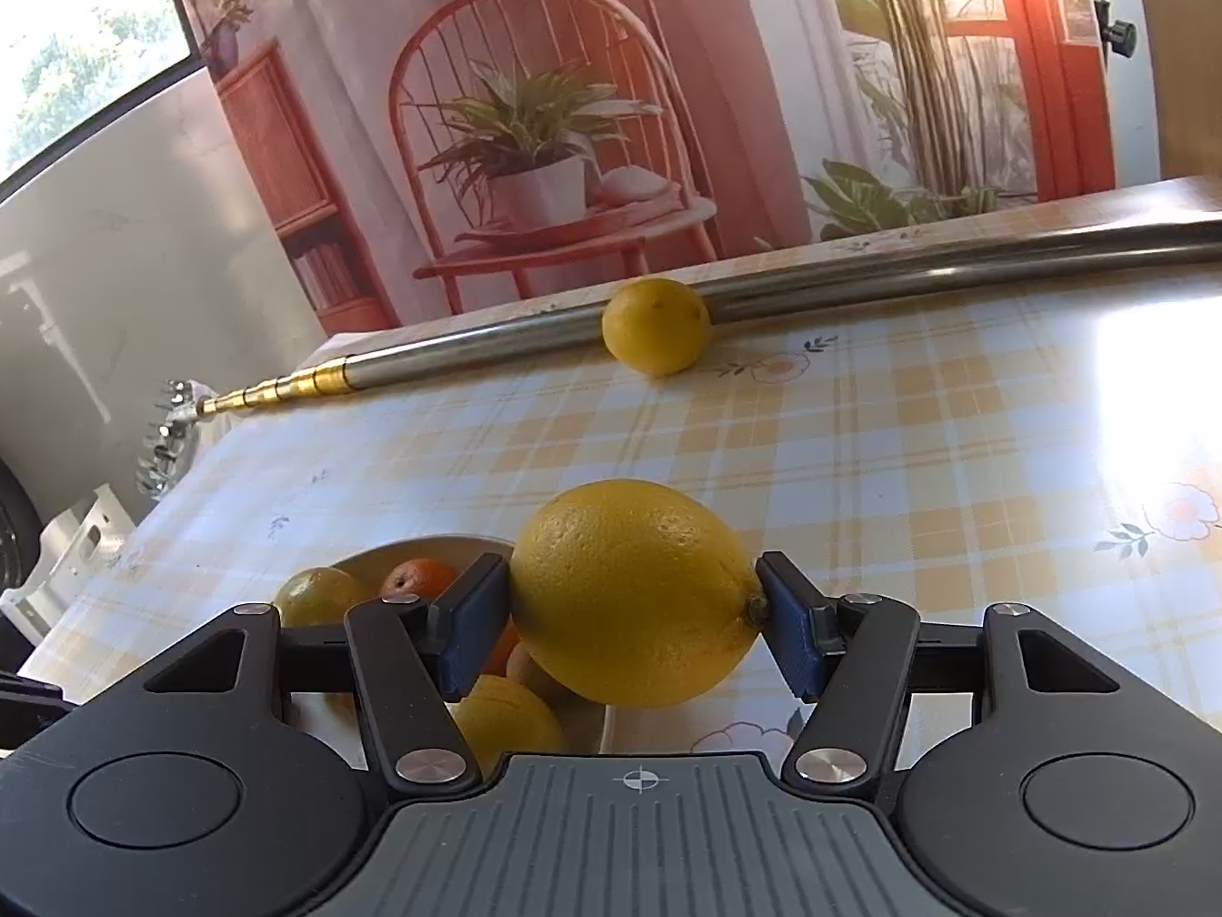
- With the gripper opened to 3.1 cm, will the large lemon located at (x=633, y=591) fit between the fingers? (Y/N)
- N
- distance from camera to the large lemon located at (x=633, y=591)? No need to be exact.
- 12 cm
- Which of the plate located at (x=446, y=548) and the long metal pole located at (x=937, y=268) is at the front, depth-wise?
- The plate
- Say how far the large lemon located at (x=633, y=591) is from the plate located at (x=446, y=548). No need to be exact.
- 17 cm
